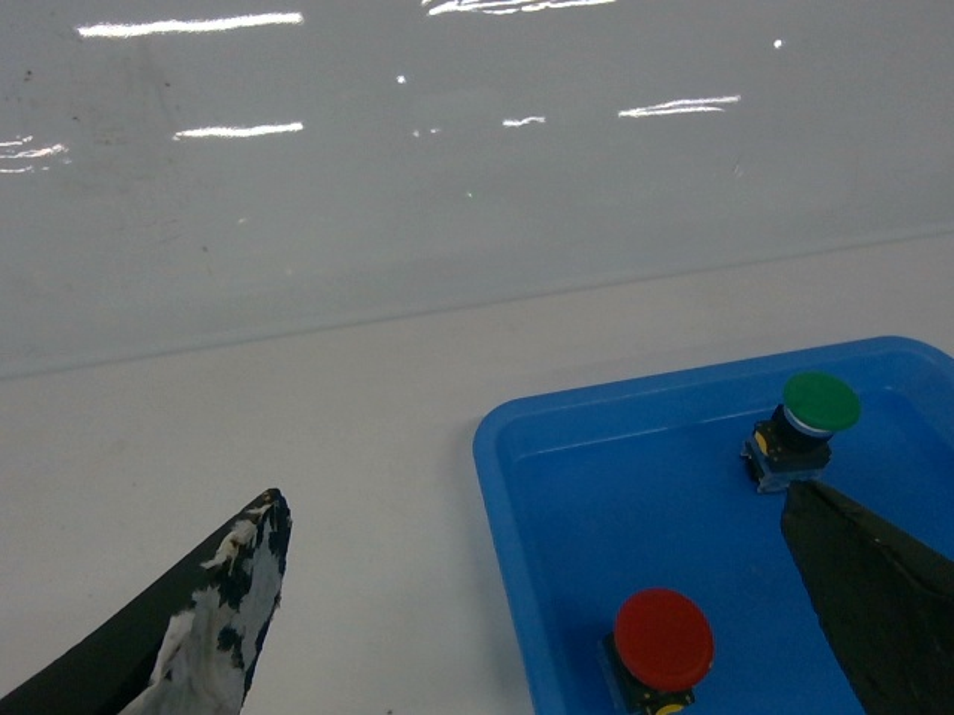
The green button at pixel column 820, row 401 lies at roughly 12in from the camera.
To bring the jaws onto the red button at pixel column 661, row 633 vertically in the wrist view, the gripper should travel 5in down.
In camera coordinates, the red button at pixel column 661, row 633 has a depth of 9in.
Laterally, the green button at pixel column 820, row 401 lies away from the gripper tips by 6in right.
